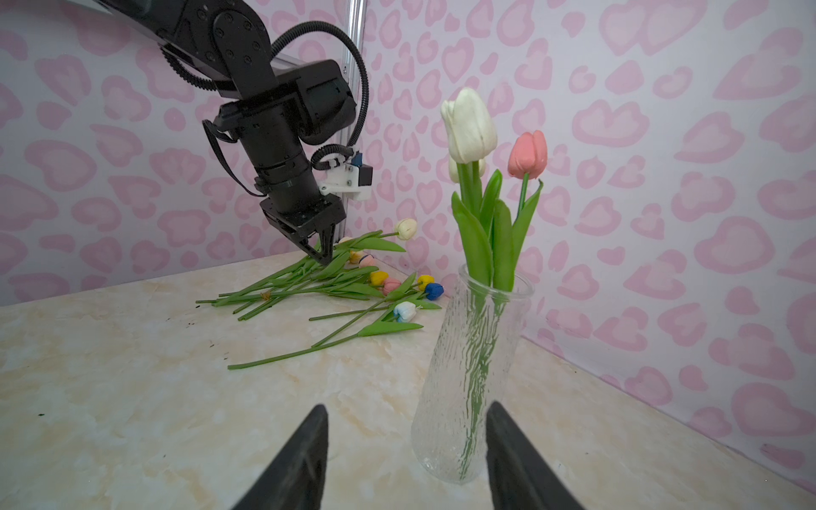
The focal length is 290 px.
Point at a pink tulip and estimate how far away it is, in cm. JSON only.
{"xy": [528, 154], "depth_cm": 27.2}
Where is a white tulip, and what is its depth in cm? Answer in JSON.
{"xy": [468, 123], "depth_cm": 18.8}
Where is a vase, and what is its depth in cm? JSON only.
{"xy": [466, 381], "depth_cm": 25.3}
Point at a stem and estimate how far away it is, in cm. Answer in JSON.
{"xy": [313, 349], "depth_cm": 41.7}
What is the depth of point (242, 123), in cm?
26.8
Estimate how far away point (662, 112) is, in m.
0.412
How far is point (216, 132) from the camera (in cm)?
27.9
